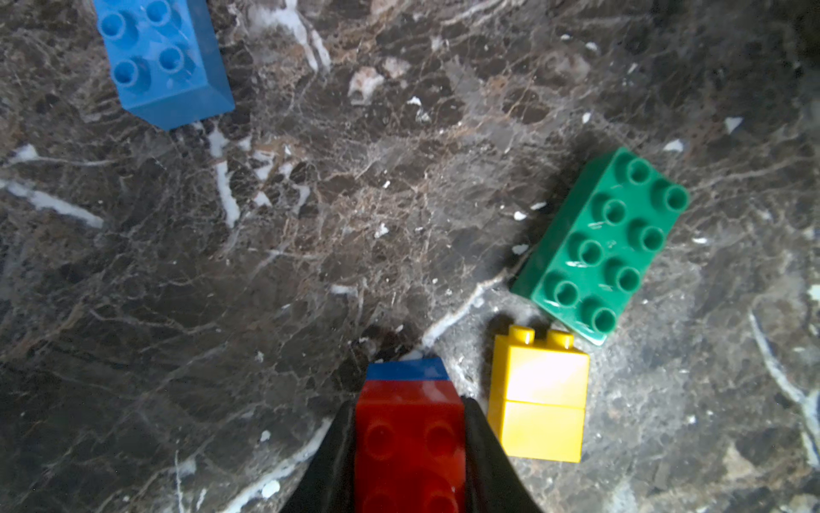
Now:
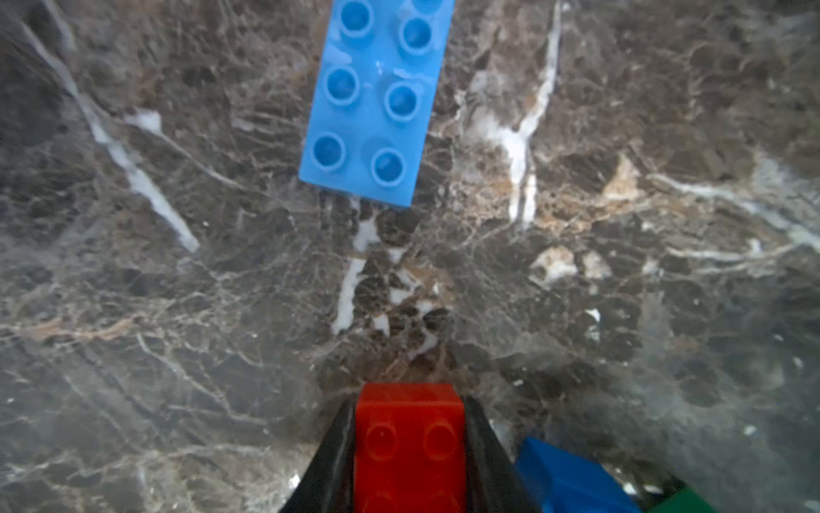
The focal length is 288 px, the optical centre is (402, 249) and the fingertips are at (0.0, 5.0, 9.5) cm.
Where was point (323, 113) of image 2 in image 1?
[112, 52]
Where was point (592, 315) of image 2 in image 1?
[413, 103]
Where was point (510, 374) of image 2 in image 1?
[377, 181]
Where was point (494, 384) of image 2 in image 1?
[369, 196]
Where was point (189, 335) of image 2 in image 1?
[128, 289]
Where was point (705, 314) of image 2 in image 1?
[498, 52]
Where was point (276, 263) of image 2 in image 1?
[163, 200]
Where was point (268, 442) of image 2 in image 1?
[224, 337]
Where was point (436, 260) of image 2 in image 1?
[277, 130]
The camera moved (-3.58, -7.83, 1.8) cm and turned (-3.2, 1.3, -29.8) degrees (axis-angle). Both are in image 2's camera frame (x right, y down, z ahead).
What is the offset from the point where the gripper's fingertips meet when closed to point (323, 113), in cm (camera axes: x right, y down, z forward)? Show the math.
Same point in image 1: (112, 52)
Lens distortion: small
With the camera's turn undone = (112, 52) rotated by (3.2, -1.3, 29.8) degrees = (234, -108)
Disparity in y = -108 − 113 = -221 px
Pixels from centre = -108 − 249 = -357 px
Depth = (focal length × move down − pixels from centre × move ahead) / disparity = (288 × (-7.83) − (-357) × 1.8) / (-221) = (-2255.04 − (-642.6)) / (-221) = -1612.44 / (-221) = 7.3 cm
Right of the camera ≈ -2.0 cm
Down from the camera ≈ -3.2 cm
From the fingertips = (right, down, depth) − fingertips = (-2.0, -3.2, 7.3) − (0.0, 5.0, 9.5) = (-2.0, -8.2, -2.2) cm
Between the fingers? no
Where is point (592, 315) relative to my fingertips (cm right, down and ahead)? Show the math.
Same point in image 1: (413, 103)
Lens distortion: small
With the camera's turn undone = (413, 103) rotated by (3.2, -1.3, 29.8) degrees = (484, 107)
Disparity in y = 107 − 315 = -208 px
Pixels from centre = 107 − 249 = -142 px
Depth = (focal length × move down − pixels from centre × move ahead) / disparity = (288 × (-7.83) − (-142) × 1.8) / (-208) = (-2255.04 − (-255.6)) / (-208) = -1999.44 / (-208) = 9.6 cm
Right of the camera = (x − centre x) × depth / focal length = (592 − 402) × 9.6 / 288 = 6.3 cm
Down from the camera = (y − centre y) × depth / focal length = (315 − 249) × 9.6 / 288 = 2.2 cm
From the fingertips = (right, down, depth) − fingertips = (6.3, 2.2, 9.6) − (0.0, 5.0, 9.5) = (6.3, -2.8, 0.1) cm
Between the fingers? no
